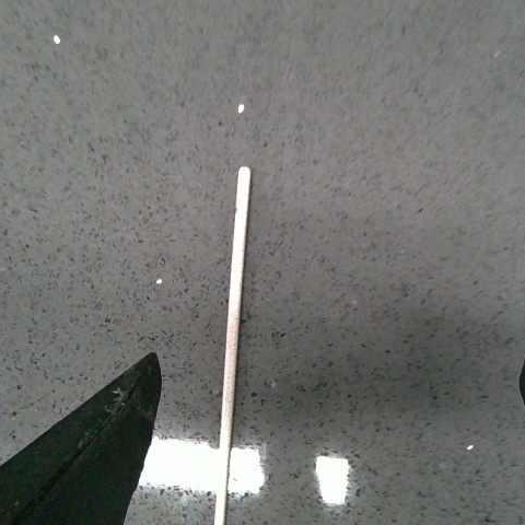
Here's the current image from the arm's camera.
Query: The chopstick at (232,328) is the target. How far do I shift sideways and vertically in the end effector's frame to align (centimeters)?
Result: 4.3 centimeters to the left, then 7.8 centimeters down.
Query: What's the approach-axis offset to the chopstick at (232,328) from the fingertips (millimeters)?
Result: About 113 millimeters.
